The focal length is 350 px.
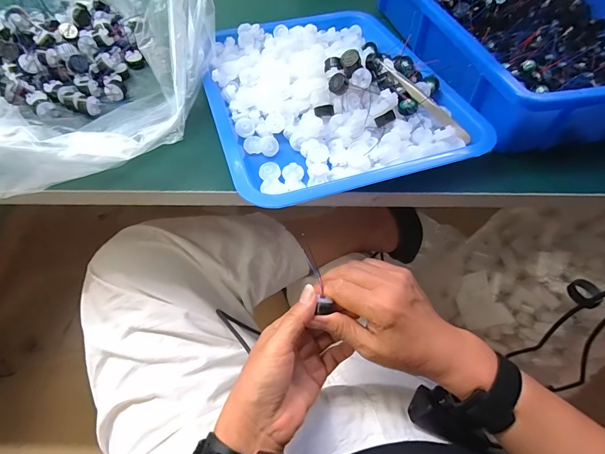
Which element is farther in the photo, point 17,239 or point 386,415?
point 17,239

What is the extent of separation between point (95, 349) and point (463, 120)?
476 millimetres

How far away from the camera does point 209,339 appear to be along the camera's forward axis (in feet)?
1.36

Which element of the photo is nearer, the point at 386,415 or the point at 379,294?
the point at 379,294

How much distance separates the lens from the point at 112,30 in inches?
18.52

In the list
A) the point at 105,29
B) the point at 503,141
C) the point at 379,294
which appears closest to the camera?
the point at 379,294

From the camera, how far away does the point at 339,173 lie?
331 mm

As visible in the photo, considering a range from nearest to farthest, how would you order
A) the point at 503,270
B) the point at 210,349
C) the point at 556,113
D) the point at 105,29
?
the point at 556,113, the point at 210,349, the point at 105,29, the point at 503,270

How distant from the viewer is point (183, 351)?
1.297 feet

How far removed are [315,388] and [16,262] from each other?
1.21m

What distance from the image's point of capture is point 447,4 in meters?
0.45

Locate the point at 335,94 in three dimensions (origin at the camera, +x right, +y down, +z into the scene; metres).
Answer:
(0.036, -0.144, 0.377)

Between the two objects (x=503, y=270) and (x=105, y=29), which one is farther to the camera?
(x=503, y=270)

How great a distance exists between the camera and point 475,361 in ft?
0.96

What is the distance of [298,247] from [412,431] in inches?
10.71

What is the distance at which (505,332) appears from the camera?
61.5cm

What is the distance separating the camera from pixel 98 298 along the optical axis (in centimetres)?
41.8

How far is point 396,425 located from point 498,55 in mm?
447

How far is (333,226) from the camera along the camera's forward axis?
52.2cm

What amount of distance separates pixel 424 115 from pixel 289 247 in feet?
0.83

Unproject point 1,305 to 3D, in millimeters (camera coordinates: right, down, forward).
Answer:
(-924, 241, 1071)

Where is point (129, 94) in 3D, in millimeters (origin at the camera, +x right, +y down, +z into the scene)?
(-214, -165, 430)

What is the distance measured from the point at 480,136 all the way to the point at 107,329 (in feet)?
1.48
